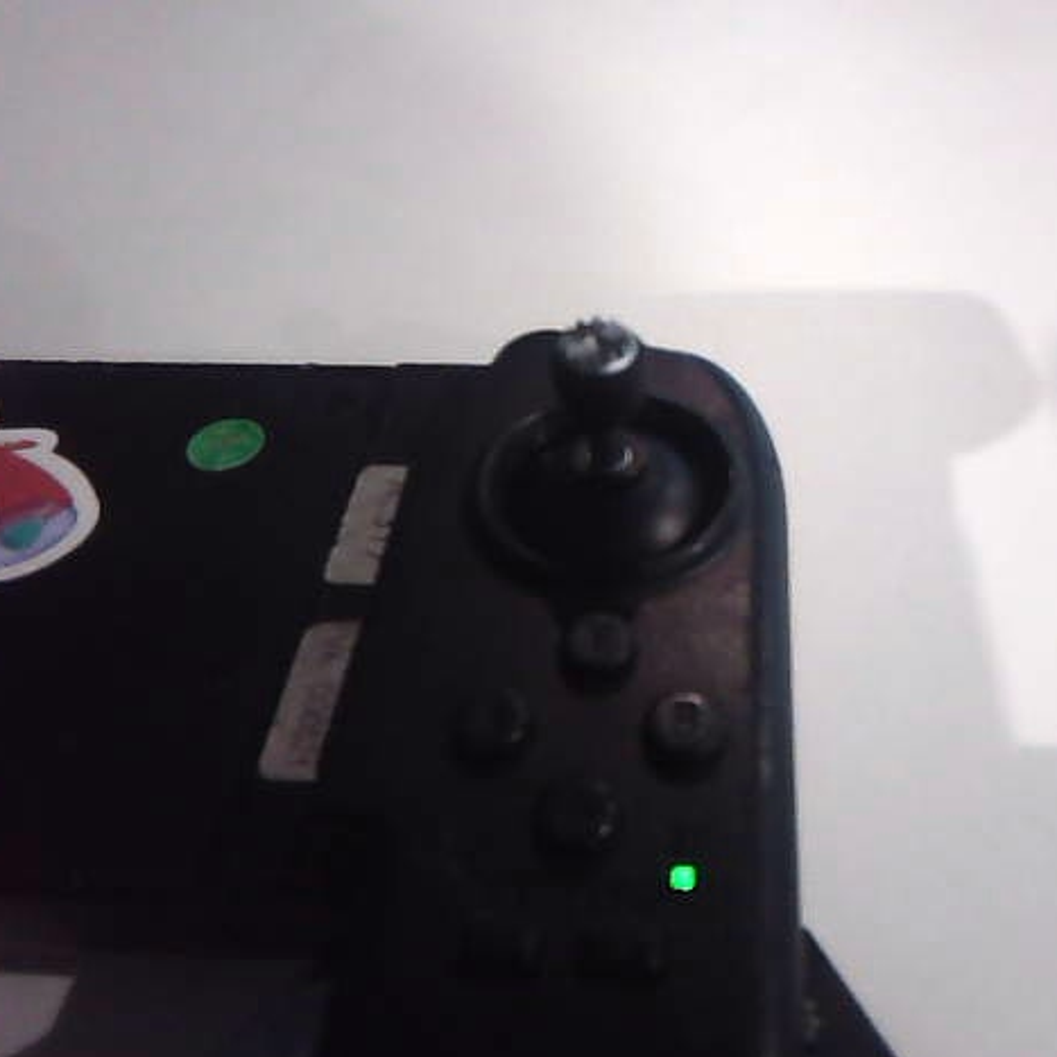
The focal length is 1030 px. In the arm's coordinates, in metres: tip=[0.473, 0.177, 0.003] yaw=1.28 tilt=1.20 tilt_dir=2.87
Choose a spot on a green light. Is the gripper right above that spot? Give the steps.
Green light: at (684, 872)
Going straight down, the gripper lands at: (573, 940)
Error right in the image ≈ 0.011 m
Error up in the image ≈ 0.003 m
Image right, in the arm's axes = (cos(yaw), sin(yaw)) = (cos(1.28), sin(1.28)) = (0.287, 0.958)
Image up, in the arm's axes = (-sin(yaw), cos(yaw)) = (-0.958, 0.287)
Move = error right × image right + error up × image up = 0.011 × (0.287, 0.958) + 0.003 × (-0.958, 0.287) = (0.000, 0.011) m
Goal = tip + move = (0.473, 0.177) + (0.000, 0.011) = (0.473, 0.188) m
Length of the move = √(0.000² + 0.011²) = 0.011 m
Lined up (within 0.02 m)? 0.011 < 0.02, so yes
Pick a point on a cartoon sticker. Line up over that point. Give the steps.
Cartoon sticker: at (14, 508)
Going straight down, the gripper lands at: (573, 940)
Error right in the image ≈ -0.076 m
Error up in the image ≈ 0.053 m
Image right, in the arm's axes = (cos(yaw), sin(yaw)) = (cos(1.28), sin(1.28)) = (0.287, 0.958)
Image up, in the arm's axes = (-sin(yaw), cos(yaw)) = (-0.958, 0.287)
Move = error right × image right + error up × image up = -0.076 × (0.287, 0.958) + 0.053 × (-0.958, 0.287) = (-0.073, -0.058) m
Goal = tip + move = (0.473, 0.177) + (-0.073, -0.058) = (0.400, 0.119) m
Length of the move = √((-0.073)² + (-0.058)²) = 0.093 m
Lined up to begin with (within 0.02 m)? 0.093 ≥ 0.02, so no
